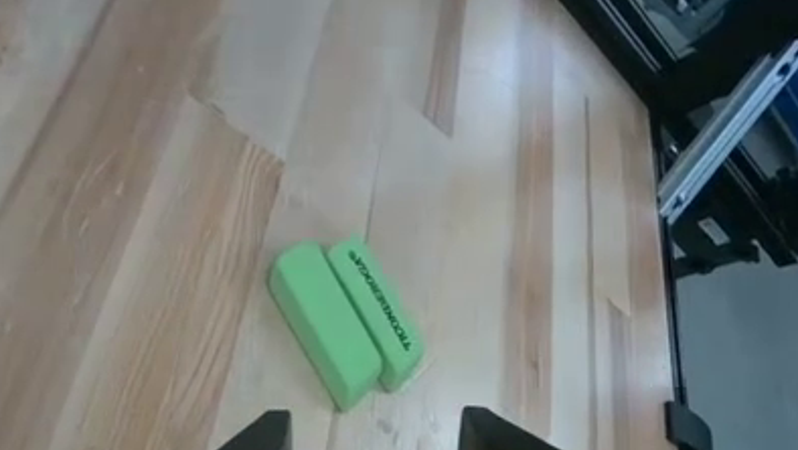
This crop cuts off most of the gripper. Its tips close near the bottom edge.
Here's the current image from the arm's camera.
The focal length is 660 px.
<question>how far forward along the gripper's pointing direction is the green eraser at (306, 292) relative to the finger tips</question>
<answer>About 11.8 centimeters along the axis.</answer>
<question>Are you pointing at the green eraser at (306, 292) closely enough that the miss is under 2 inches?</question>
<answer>Yes.</answer>
